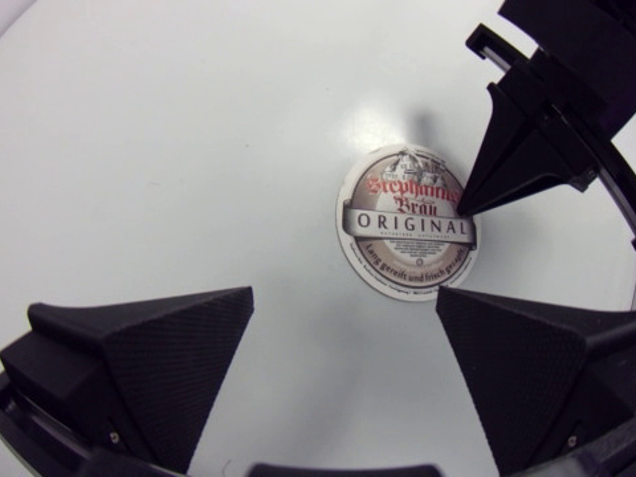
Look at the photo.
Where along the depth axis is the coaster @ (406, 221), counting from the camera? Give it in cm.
Maybe 17.8 cm.
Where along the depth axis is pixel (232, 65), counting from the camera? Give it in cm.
Maybe 18.0 cm.
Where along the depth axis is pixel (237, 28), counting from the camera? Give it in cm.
Maybe 18.6 cm.
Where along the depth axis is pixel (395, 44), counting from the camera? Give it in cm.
Maybe 20.5 cm.
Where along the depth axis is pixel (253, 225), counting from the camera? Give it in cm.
Maybe 16.6 cm.
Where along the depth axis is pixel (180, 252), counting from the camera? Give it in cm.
Maybe 15.7 cm.
